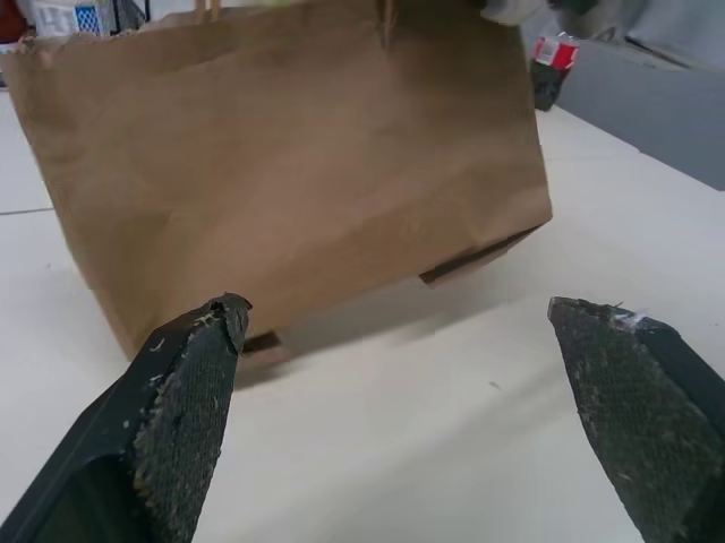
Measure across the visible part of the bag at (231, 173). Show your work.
True size ≈ 21.3 cm
Opposite edges: (53, 202), (535, 126)
Size in the image = √((535 − 53)² + (202 − 126)²) = 488 px
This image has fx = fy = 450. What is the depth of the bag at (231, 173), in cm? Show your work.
Depth = focal length × true size ÷ size in the image = 450 × 21.3 ÷ 488 = 19.6 cm
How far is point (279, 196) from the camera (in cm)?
18.3
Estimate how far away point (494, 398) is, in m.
0.237
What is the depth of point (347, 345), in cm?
24.7
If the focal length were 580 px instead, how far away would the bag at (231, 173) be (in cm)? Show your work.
Depth = focal length × true size ÷ size in the image = 580 × 21.3 ÷ 488 = 25.3 cm
